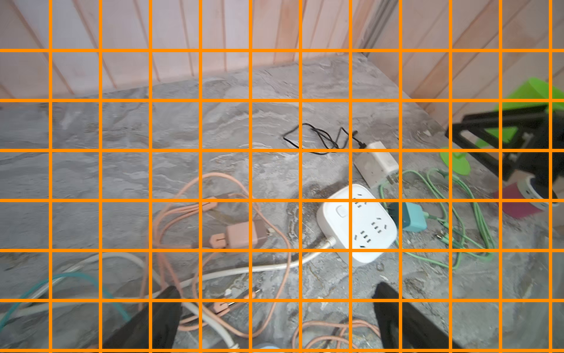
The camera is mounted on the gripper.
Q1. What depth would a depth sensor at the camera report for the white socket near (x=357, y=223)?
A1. 28.5 cm

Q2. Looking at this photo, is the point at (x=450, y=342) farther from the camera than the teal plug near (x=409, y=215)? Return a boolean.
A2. False

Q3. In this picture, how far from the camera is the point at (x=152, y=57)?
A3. 38.1 cm

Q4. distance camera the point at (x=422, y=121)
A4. 50.8 cm

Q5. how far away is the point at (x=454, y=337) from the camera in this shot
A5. 26.5 cm

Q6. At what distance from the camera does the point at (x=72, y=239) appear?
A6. 23.2 cm

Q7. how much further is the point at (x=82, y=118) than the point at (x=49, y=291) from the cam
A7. 10.7 cm

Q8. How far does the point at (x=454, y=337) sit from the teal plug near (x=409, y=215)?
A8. 15.5 cm

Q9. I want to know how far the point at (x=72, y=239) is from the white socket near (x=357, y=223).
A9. 35.9 cm

